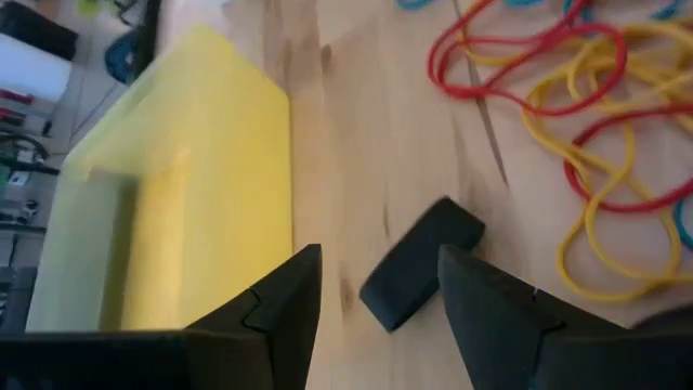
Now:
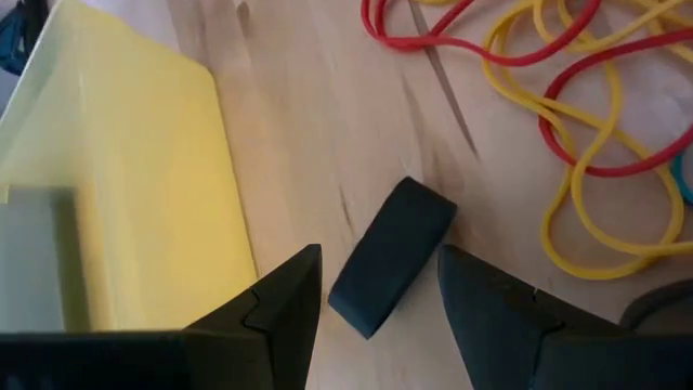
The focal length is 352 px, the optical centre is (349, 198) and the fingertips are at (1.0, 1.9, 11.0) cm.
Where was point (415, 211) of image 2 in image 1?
[447, 226]
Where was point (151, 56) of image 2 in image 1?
[248, 76]
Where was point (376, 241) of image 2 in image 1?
[408, 249]
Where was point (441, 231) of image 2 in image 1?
[468, 245]
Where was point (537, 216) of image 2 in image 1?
[555, 242]
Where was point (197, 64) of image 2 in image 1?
[279, 89]
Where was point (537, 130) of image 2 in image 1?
[562, 170]
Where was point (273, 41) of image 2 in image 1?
[347, 78]
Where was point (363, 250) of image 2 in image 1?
[394, 256]
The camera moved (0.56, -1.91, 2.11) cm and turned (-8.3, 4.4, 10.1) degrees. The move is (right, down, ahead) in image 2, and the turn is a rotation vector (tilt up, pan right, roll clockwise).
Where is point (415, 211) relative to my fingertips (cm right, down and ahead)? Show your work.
In image 1: (447, 226)
Lens distortion: small
Without the rotation = (447, 226) rotated by (8.3, -4.4, -10.1) degrees = (418, 160)
Parallax in y = 160 - 211 = -51 px
Pixels from centre = 160 - 198 = -38 px
Depth = (focal length * move down - pixels from centre * move ahead) / parallax = (352 * (-1.91) - (-38) * 2.11) / (-51) = (-672.32 - (-80.18)) / (-51) = -592.14 / (-51) = 11.6 cm
Right of the camera = (x - centre x) * depth / focal length = (415 - 349) * 11.6 / 352 = 2.2 cm
Down from the camera = (y - centre y) * depth / focal length = (211 - 198) * 11.6 / 352 = 0.4 cm
Offset = (right, down, depth) - fingertips = (2.2, 0.4, 11.6) - (1.0, 1.9, 11.0) = (1.2, -1.5, 0.6) cm
Between the fingers? maybe
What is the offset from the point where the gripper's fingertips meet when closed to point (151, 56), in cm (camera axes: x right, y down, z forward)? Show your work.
In image 1: (248, 76)
Lens distortion: small
Without the rotation = (248, 76) rotated by (8.3, -4.4, -10.1) degrees = (184, 36)
Parallax in x = 184 - 151 = 33 px
Pixels from centre = 184 - 349 = -165 px
Depth = (focal length * move right - pixels from centre * move ahead) / parallax = (352 * 0.56 - (-165) * 2.11) / 33 = (197.12 - (-348.15)) / 33 = 545.27 / 33 = 16.5 cm
Right of the camera = (x - centre x) * depth / focal length = (151 - 349) * 16.5 / 352 = -9.3 cm
Down from the camera = (y - centre y) * depth / focal length = (56 - 198) * 16.5 / 352 = -6.7 cm
Offset = (right, down, depth) - fingertips = (-9.3, -6.7, 16.5) - (1.0, 1.9, 11.0) = (-10.3, -8.6, 5.5) cm
Between the fingers? no
